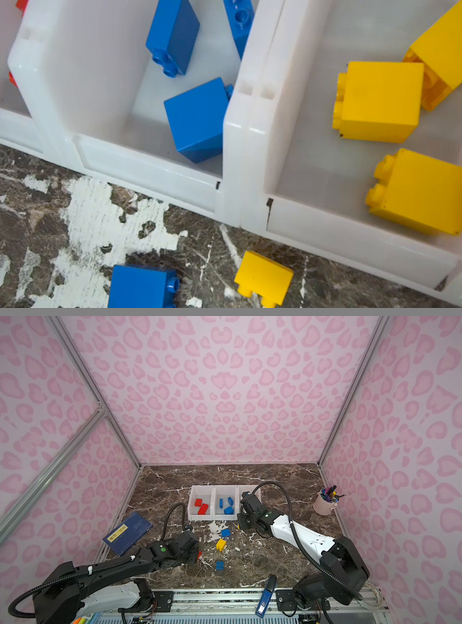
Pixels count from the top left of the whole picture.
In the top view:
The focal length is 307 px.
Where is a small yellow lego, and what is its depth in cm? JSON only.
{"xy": [263, 279], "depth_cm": 18.3}
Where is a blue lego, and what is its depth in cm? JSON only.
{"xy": [143, 295], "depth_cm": 19.5}
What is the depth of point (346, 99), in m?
0.167
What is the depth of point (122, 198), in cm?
22.3
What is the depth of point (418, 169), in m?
0.157
